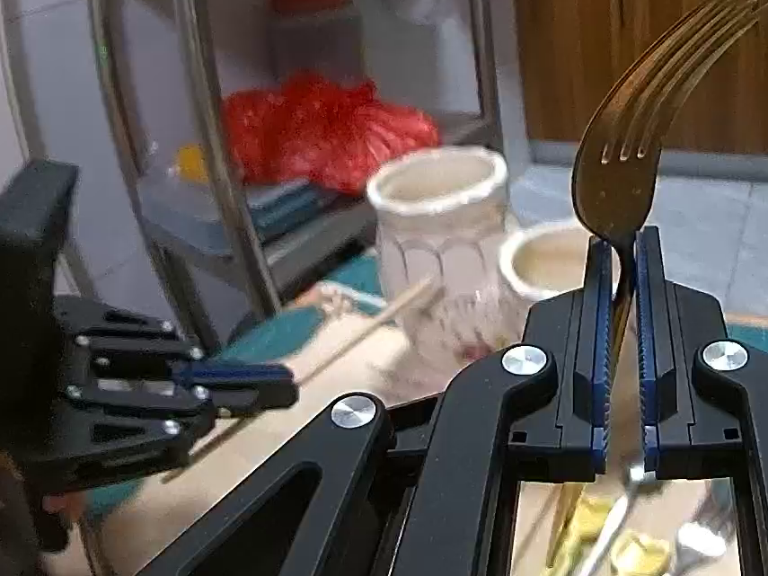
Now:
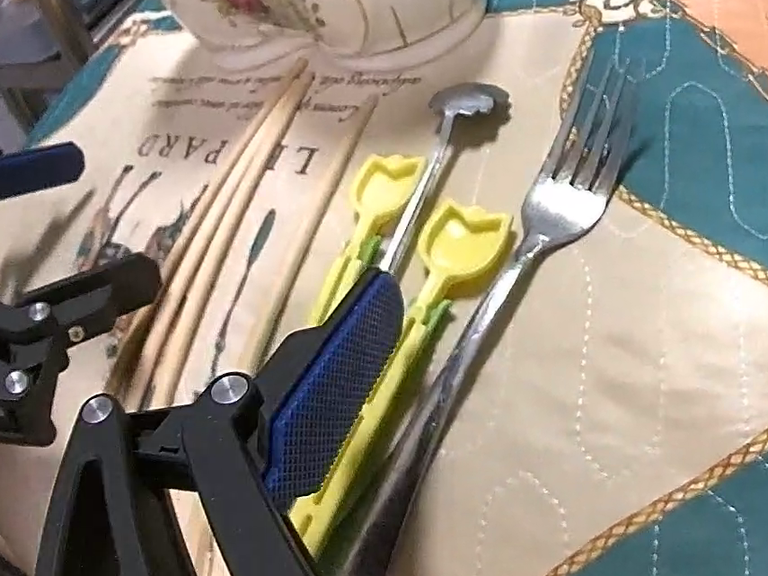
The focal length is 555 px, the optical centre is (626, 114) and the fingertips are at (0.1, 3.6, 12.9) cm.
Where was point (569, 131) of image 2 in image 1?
[708, 495]
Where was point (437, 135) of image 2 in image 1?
[623, 484]
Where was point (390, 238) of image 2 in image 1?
[591, 547]
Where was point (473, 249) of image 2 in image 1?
[645, 561]
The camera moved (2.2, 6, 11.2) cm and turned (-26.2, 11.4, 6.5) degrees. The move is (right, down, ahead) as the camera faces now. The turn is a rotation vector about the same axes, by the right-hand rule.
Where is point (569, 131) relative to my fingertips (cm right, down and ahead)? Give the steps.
In image 1: (708, 495)
Lens distortion: too large to triangulate
Depth by eye ≈ 17.8 cm
Right of the camera = (x − centre x) × depth ÷ focal length = (569 − 626) × 17.8 ÷ 555 = -1.8 cm
Down from the camera = (y − centre y) × depth ÷ focal length = (131 − 114) × 17.8 ÷ 555 = 0.5 cm
From the fingertips = (right, down, depth) − fingertips = (-1.8, 0.5, 17.8) − (0.1, 3.6, 12.9) = (-1.9, -3.1, 4.9) cm
Would closing now pinch that exact spot? no
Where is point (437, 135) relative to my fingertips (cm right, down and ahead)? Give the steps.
In image 1: (623, 484)
Lens distortion: too large to triangulate
Depth by eye ≈ 18.0 cm
Right of the camera ≈ -6.4 cm
Down from the camera ≈ 0.7 cm
From the fingertips = (right, down, depth) − fingertips = (-6.4, 0.7, 18.0) − (0.1, 3.6, 12.9) = (-6.5, -2.9, 5.1) cm
Would closing now pinch that exact spot? no
